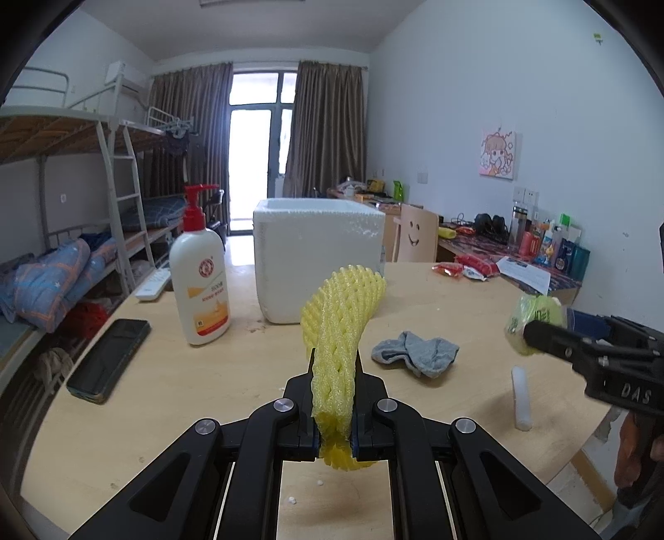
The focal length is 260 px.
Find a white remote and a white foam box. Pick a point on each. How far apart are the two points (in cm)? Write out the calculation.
White remote: at (155, 282), depth ≈ 41.0 cm
White foam box: at (303, 239), depth ≈ 31.3 cm
Difference across the image ≈ 31.2 cm
Depth difference = 41.0 - 31.3 = 9.7 cm
Straight-line distance = sqrt(difference across the image^2 + depth difference^2) = sqrt(31.2^2 + 9.7^2) = 32.7 cm
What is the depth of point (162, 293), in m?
0.415
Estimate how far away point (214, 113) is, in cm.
266.7
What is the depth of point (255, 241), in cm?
30.4
